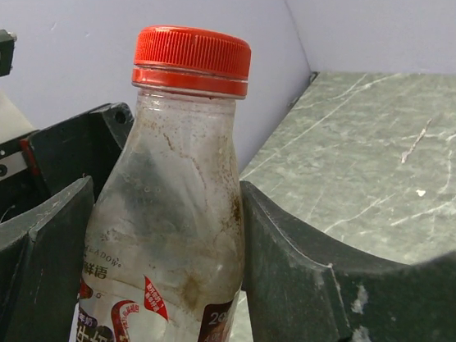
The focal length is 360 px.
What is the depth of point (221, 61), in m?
0.110
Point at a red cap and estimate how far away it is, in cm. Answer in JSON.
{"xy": [191, 60], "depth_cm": 10.8}
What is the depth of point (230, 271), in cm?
11.4
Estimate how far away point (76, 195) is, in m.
0.126
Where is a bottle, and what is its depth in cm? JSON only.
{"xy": [177, 193], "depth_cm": 11.1}
